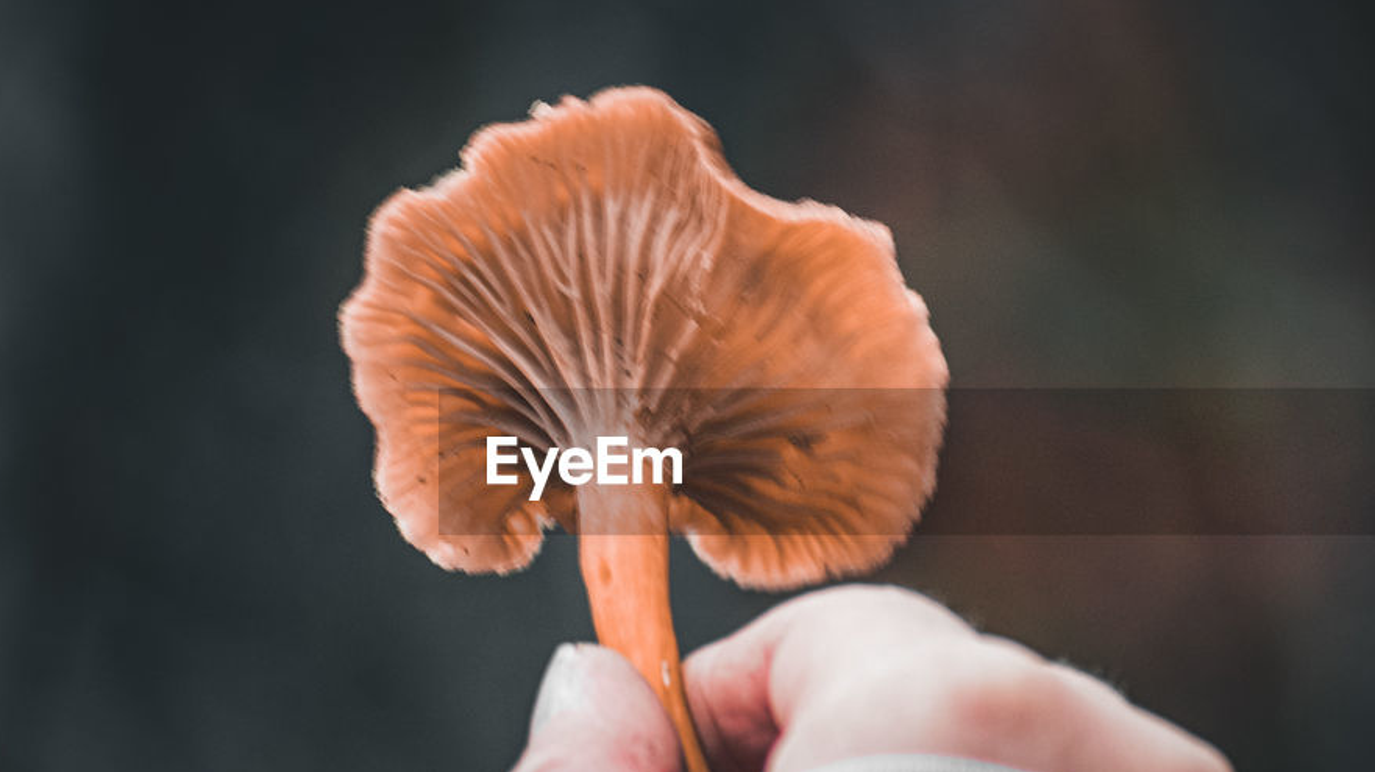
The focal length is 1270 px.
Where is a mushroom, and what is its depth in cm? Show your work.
Position in the image: (640, 357)
Endpoints: (372, 237), (923, 501)
Apparent size = sqrt((923 - 372)^2 + (501 - 237)^2) = 611 px
Actual size ≈ 5.6 cm
Depth = focal length * actual size / apparent size = 1270 * 5.6 / 611 = 11.6 cm
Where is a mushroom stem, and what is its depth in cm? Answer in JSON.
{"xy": [639, 605], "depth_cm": 11.6}
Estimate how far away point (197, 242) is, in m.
0.14
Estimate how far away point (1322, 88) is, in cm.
13.3
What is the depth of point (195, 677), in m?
0.13
